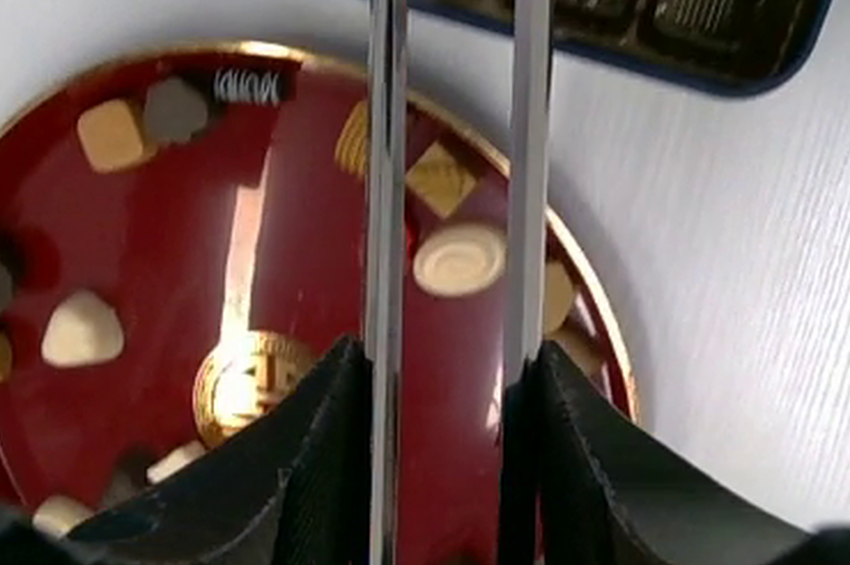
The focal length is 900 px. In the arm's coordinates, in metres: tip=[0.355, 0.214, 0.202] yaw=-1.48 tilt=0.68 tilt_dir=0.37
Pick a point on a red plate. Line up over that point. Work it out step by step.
Red plate: at (223, 242)
Spot straight below the gripper: (569, 186)
Error right in the image ≈ -0.135 m
Error up in the image ≈ -0.027 m
Image right, in the arm's axes = (cos(yaw), sin(yaw)) = (cos(-1.48), sin(-1.48)) = (0.091, -0.996)
Image up, in the arm's axes = (-sin(yaw), cos(yaw)) = (0.996, 0.091)
Move = error right · image right + error up · image up = -0.135 · (0.091, -0.996) + (-0.027) · (0.996, 0.091) = (-0.039, 0.132) m
Target = tip + move = (0.355, 0.214) + (-0.039, 0.132) = (0.316, 0.346) m
Length of the move = √((-0.039)² + 0.132²) = 0.138 m
Lined up to begin with (within 0.02 m)? 0.138 ≥ 0.02, so no
